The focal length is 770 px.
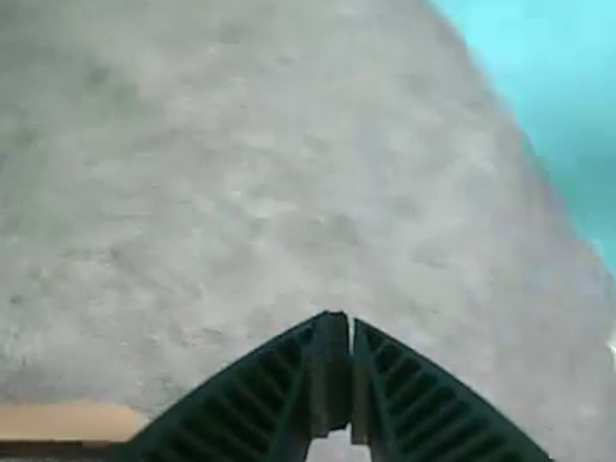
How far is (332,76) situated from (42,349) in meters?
0.124

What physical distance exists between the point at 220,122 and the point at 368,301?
0.059 meters

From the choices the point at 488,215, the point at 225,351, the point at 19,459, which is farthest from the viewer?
the point at 19,459

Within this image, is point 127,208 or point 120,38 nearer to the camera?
point 120,38

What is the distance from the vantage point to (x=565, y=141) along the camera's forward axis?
0.521 feet

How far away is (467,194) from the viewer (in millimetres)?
172

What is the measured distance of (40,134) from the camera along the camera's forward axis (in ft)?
0.612

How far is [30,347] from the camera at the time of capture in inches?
9.10

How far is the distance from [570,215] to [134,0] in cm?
10.4

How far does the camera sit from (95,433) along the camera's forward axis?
25.4 cm

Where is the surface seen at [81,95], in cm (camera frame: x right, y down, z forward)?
(-5.0, -3.0, 17.8)

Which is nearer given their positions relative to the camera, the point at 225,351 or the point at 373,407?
the point at 373,407

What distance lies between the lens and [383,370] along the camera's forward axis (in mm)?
119

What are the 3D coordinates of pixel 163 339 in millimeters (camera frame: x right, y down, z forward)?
(-39, 30, 219)

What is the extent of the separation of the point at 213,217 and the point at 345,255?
0.033 metres

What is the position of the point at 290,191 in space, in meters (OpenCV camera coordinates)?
(-0.004, -0.009, 0.181)

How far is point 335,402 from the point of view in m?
0.122

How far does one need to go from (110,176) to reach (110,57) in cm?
3.1

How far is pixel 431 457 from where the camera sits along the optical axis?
9.7cm

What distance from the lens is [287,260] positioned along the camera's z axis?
7.63 inches

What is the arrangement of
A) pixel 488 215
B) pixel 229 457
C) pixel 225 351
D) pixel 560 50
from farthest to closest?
pixel 225 351 → pixel 488 215 → pixel 560 50 → pixel 229 457

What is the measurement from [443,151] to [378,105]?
1.8cm

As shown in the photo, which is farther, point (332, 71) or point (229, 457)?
point (332, 71)
